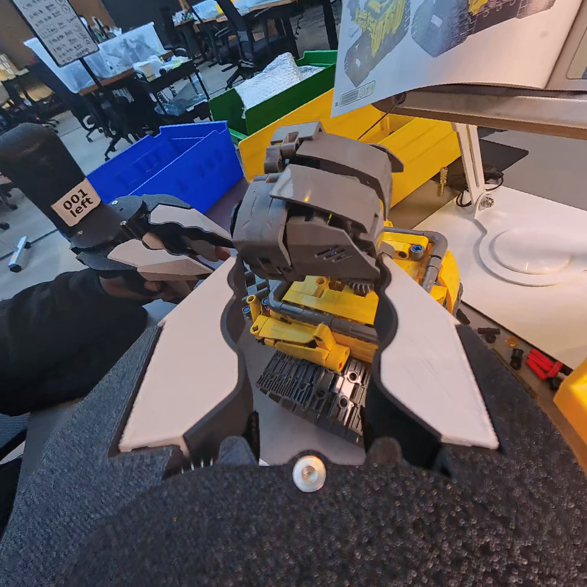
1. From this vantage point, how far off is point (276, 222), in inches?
It's about 4.6 inches away.
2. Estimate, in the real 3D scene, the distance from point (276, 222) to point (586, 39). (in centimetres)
Just about 17.3 centimetres.
